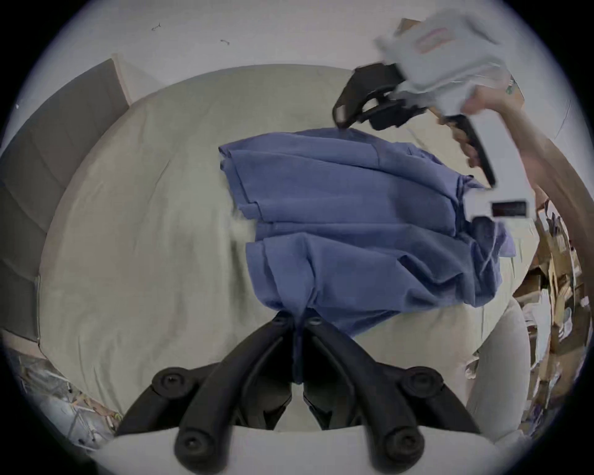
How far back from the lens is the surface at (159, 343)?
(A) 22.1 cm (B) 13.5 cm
(B)
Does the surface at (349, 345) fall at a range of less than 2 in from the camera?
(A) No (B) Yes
(A)
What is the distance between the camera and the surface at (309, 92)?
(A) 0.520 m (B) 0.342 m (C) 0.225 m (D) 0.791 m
(B)
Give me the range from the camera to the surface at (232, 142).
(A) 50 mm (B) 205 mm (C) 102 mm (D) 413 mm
(B)
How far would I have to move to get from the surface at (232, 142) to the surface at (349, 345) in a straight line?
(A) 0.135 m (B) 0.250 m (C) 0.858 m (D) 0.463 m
(B)
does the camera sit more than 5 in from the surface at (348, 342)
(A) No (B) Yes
(A)
